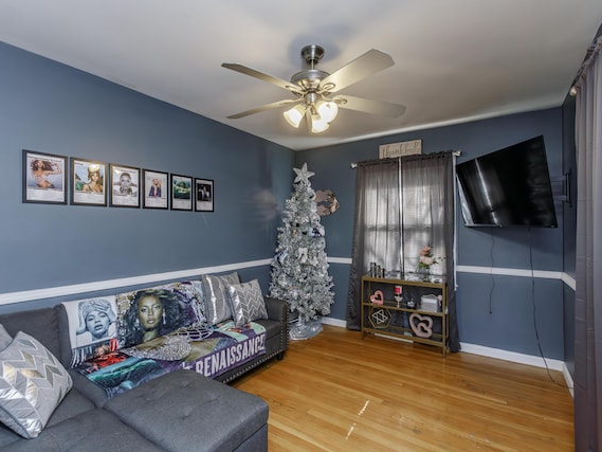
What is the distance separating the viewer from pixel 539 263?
123 inches

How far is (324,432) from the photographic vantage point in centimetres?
212

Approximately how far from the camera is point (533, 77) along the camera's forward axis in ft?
8.07

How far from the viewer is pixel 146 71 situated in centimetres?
245

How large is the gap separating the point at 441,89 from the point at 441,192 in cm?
134

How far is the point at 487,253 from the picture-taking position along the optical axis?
3423mm

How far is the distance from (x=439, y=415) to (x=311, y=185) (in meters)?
3.38

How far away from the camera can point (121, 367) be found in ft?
6.78

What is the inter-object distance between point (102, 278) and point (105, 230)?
0.42 meters

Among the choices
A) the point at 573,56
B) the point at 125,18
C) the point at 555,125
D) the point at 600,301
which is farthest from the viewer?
the point at 555,125

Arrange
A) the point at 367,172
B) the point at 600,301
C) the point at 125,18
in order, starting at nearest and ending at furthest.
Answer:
the point at 600,301
the point at 125,18
the point at 367,172

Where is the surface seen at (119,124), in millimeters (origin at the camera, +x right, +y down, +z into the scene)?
(-1640, -917, 2686)

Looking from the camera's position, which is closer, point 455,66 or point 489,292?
point 455,66

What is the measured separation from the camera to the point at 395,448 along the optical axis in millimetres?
1960

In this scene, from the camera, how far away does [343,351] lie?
3522mm

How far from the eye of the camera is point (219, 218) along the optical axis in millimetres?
3658

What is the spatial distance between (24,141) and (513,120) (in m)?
4.55

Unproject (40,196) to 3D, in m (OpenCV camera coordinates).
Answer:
(-1.94, -0.22, 2.23)

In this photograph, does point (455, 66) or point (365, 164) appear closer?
point (455, 66)

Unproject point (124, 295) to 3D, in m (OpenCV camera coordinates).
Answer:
(-1.50, 0.59, 2.53)

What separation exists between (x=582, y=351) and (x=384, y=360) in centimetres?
189

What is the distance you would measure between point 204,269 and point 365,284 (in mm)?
2172

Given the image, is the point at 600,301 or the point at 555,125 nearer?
the point at 600,301
